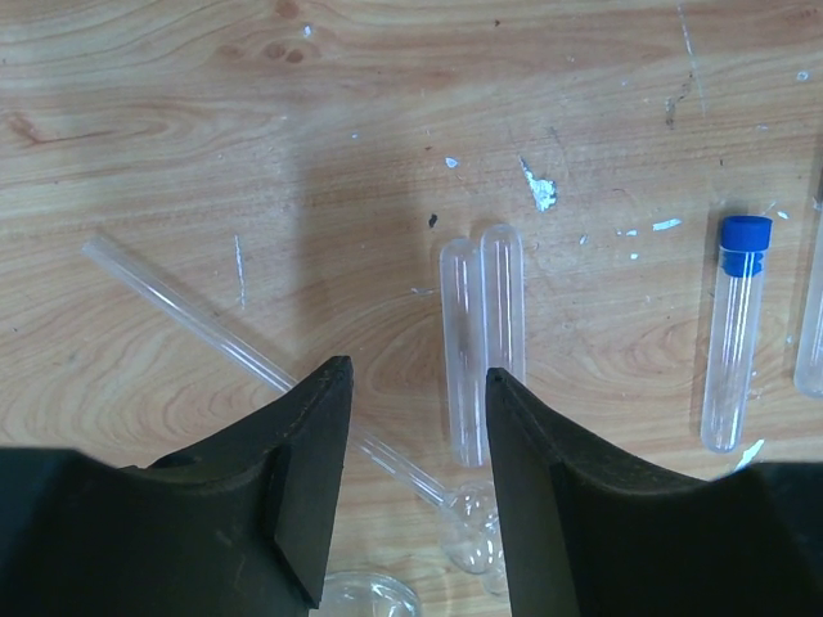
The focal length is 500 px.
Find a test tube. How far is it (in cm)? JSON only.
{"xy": [743, 234], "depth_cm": 14.9}
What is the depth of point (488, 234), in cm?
15.2
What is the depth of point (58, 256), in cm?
14.7
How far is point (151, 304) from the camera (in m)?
0.154
